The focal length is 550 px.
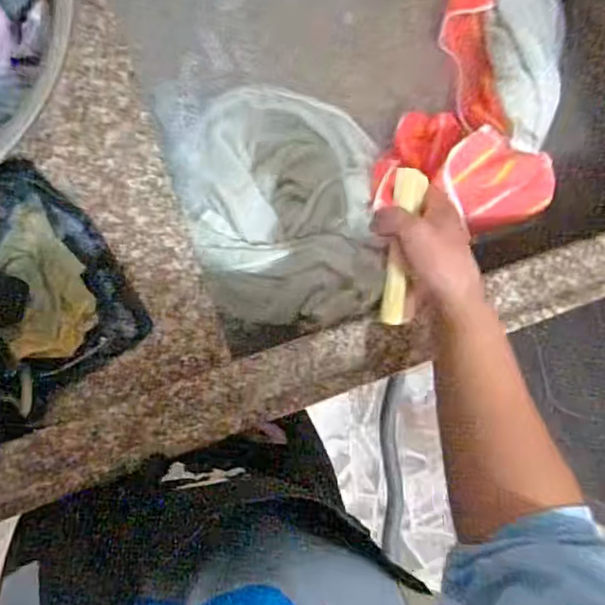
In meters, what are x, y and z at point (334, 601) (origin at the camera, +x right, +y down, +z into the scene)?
(0.014, 0.137, 0.257)

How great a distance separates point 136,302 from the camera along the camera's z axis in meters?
0.51

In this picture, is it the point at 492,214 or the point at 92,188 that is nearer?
the point at 92,188

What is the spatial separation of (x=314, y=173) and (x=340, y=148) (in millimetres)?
46

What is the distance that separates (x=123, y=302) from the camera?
0.50 m

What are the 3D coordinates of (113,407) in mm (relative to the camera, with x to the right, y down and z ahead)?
(-169, 92, 478)

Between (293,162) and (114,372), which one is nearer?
(114,372)

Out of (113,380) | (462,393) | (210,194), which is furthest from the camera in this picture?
(210,194)

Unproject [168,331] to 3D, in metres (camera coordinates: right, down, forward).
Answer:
(-0.127, 0.027, 0.511)

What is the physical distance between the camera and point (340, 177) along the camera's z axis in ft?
2.15

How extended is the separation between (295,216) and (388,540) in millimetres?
1034

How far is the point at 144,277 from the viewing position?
512 millimetres

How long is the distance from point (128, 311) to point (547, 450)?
0.36m

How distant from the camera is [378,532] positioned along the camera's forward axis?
4.591ft

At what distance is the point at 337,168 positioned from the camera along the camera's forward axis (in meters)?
0.66

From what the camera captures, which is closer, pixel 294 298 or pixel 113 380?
pixel 113 380

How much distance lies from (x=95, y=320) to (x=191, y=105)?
0.916 feet

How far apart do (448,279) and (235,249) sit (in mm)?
263

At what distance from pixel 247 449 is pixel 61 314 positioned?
206mm

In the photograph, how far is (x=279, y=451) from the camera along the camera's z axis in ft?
1.57

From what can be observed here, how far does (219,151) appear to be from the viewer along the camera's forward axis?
0.63m

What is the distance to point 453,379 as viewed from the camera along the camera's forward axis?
1.469 ft

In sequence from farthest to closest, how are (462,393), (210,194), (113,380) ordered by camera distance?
(210,194) > (113,380) > (462,393)
